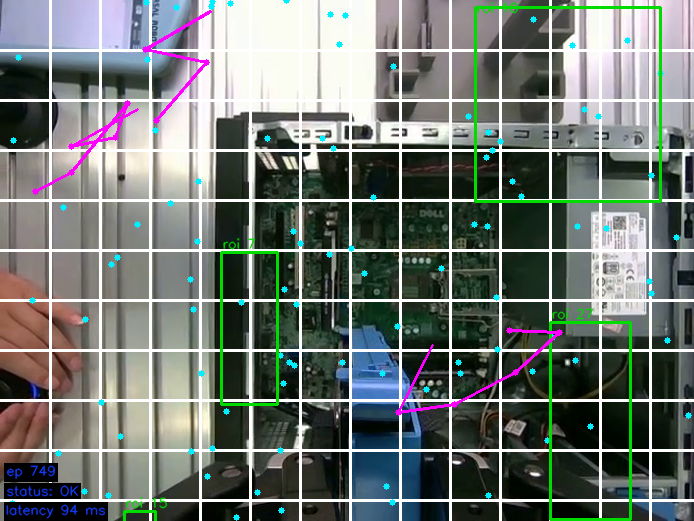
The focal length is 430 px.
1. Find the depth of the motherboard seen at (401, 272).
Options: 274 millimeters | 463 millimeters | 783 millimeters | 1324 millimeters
463 millimeters
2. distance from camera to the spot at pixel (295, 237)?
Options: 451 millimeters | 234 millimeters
451 millimeters
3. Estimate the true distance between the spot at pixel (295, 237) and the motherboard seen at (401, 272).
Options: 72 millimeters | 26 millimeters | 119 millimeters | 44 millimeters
119 millimeters
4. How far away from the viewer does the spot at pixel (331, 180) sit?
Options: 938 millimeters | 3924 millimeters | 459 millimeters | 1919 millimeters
459 millimeters
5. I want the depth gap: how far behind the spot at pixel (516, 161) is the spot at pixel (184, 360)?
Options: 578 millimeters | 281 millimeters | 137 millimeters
137 millimeters
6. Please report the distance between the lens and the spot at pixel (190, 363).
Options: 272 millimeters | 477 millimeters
477 millimeters
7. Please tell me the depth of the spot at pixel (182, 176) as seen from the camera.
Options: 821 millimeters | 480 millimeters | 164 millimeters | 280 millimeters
480 millimeters
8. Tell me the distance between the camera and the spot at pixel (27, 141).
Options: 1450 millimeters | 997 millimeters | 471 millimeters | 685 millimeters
471 millimeters
